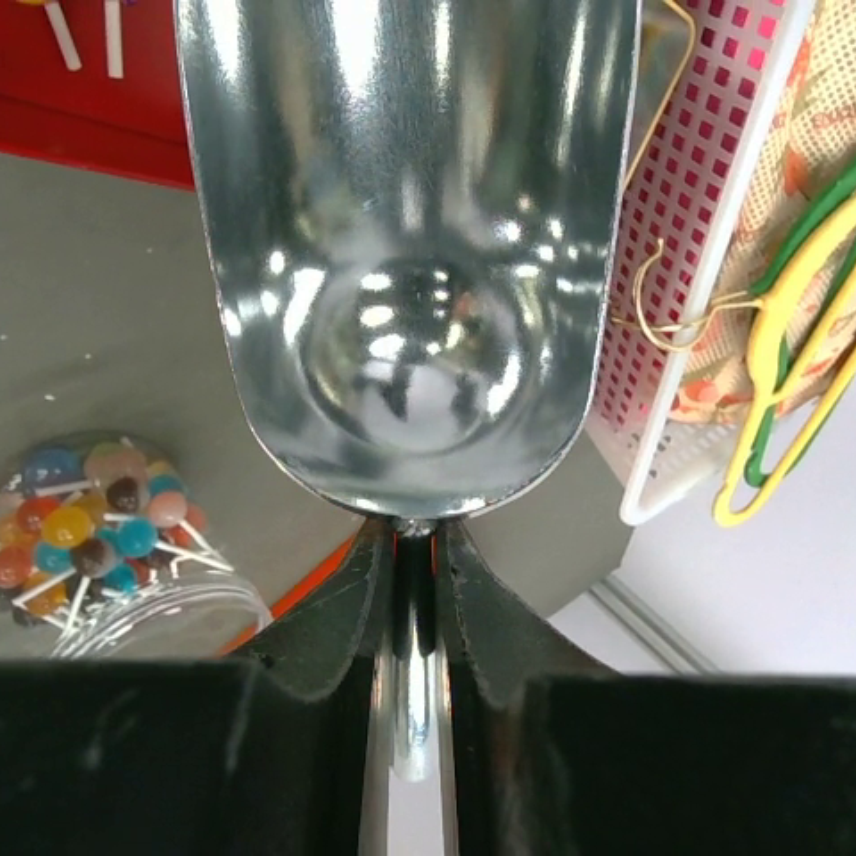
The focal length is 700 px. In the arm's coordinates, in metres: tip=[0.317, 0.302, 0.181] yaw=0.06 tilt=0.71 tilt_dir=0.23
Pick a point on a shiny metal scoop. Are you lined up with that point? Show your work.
Shiny metal scoop: at (407, 161)
Where the gripper would land if lowered vertically: (114, 239)
Error right in the image ~ 0.001 m
Error up in the image ~ 0.077 m
Image right, in the arm's axes = (cos(yaw), sin(yaw)) = (cos(0.06), sin(0.06)) = (0.998, 0.060)
Image up, in the arm's axes = (-sin(yaw), cos(yaw)) = (-0.060, 0.998)
Move = error right * image right + error up * image up = 0.001 * (0.998, 0.060) + 0.077 * (-0.060, 0.998) = (-0.004, 0.077) m
Target = tip + move = (0.317, 0.302) + (-0.004, 0.077) = (0.313, 0.379) m
Length of the move = sqrt((-0.004)**2 + 0.077**2) = 0.077 m
Lined up (within 0.02 m)? 0.077 >= 0.02, so no
